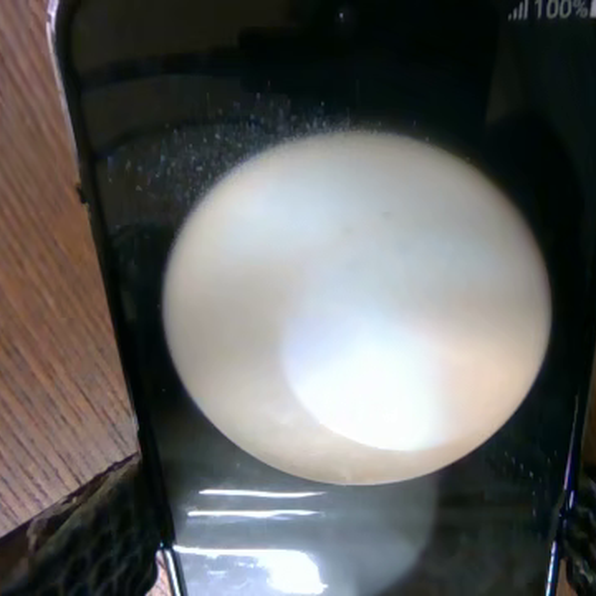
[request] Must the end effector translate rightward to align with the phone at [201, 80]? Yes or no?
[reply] No
